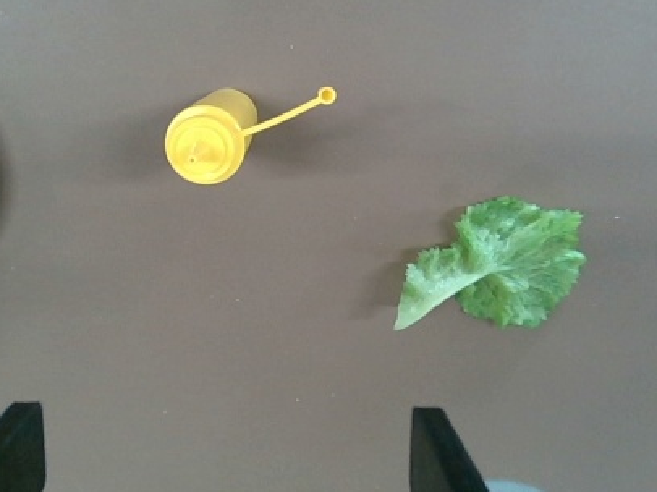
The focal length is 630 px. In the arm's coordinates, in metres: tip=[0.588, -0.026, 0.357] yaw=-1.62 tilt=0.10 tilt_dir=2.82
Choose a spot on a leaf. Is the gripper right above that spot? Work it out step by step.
Leaf: pixel (513, 262)
Going straight down, the gripper lands at: (268, 174)
Error right in the picture: about 0.200 m
Error up in the picture: about -0.071 m
Picture right, in the arm's axes = (cos(yaw), sin(yaw)) = (cos(-1.62), sin(-1.62)) = (-0.049, -0.999)
Picture up, in the arm's axes = (-sin(yaw), cos(yaw)) = (0.999, -0.049)
Move = error right * picture right + error up * picture up = 0.200 * (-0.049, -0.999) + (-0.071) * (0.999, -0.049) = (-0.081, -0.196) m
New position = tip + move = (0.588, -0.026) + (-0.081, -0.196) = (0.507, -0.222) m
Length of the move = sqrt((-0.081)^2 + (-0.196)^2) = 0.212 m
Lined up (within 0.02 m)? 0.212 >= 0.02, so no
